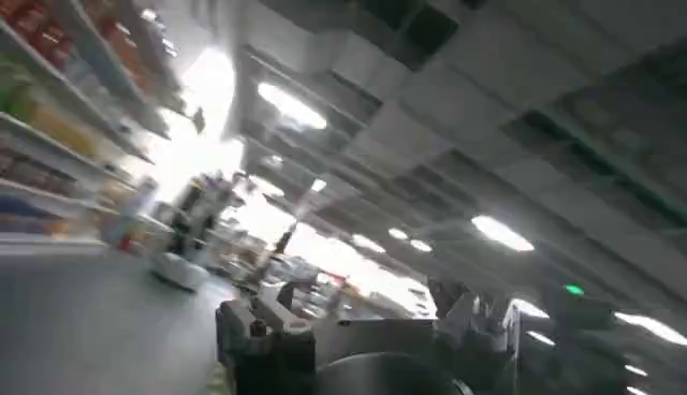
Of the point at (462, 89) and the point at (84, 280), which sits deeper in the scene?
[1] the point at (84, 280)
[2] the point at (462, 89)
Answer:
2
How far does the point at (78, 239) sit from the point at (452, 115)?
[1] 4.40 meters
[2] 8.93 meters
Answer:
1
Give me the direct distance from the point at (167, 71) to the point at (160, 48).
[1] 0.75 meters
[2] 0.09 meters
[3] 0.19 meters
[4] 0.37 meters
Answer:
4
